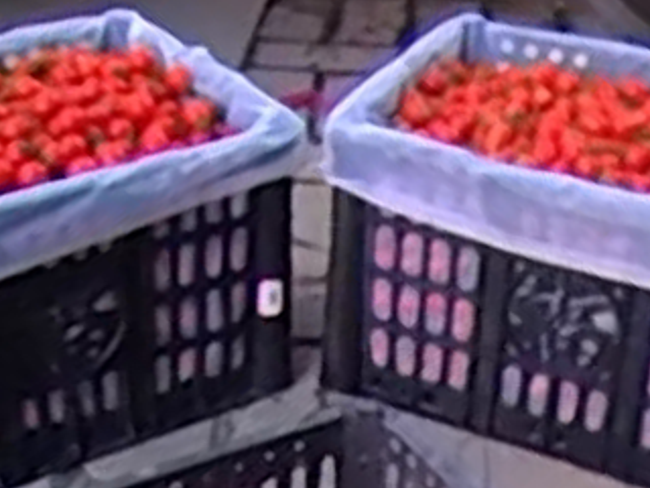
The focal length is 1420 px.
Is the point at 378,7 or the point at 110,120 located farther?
the point at 378,7

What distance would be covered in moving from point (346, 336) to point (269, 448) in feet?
1.23

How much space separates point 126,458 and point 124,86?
13.63 inches

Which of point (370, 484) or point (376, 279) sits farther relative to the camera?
point (376, 279)

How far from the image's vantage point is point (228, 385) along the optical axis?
4.456ft

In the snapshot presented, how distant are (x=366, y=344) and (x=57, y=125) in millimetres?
360

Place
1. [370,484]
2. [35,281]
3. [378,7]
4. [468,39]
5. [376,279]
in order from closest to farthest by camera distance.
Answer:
[370,484], [35,281], [376,279], [468,39], [378,7]

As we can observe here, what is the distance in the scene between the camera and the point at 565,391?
4.249ft

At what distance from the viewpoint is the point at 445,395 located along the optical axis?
4.413 ft

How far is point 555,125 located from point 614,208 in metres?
0.14

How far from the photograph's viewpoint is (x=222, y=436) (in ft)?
4.47

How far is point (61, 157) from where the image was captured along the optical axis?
3.971 feet

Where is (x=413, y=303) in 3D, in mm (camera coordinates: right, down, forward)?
(82, 55, 1321)

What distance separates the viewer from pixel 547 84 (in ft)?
4.60

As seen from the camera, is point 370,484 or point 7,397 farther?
point 7,397

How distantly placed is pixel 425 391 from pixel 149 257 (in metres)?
0.31

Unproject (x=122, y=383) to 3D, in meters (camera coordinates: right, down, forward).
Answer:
(-0.183, 0.126, 1.285)

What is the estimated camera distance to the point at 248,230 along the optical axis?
1.29 meters

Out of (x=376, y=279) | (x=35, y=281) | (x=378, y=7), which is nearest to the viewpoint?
(x=35, y=281)

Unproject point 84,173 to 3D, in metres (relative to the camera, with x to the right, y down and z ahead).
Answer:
(-0.200, -0.058, 1.175)

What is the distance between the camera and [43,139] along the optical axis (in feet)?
4.04

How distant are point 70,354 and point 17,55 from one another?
317mm

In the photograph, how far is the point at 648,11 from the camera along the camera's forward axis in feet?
7.21
